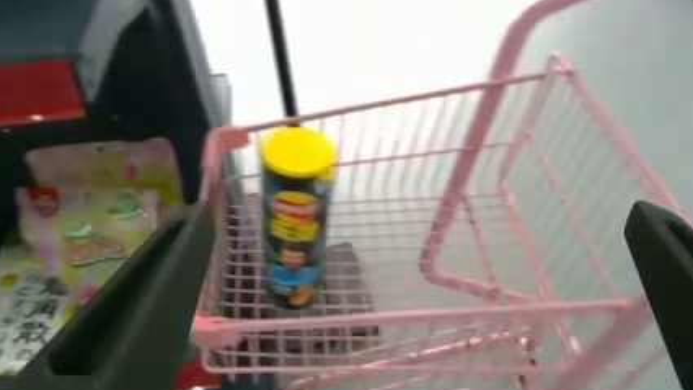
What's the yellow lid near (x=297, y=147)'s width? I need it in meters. Roughly 0.066 meters
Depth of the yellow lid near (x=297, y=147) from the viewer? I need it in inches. Roughly 19.3 inches
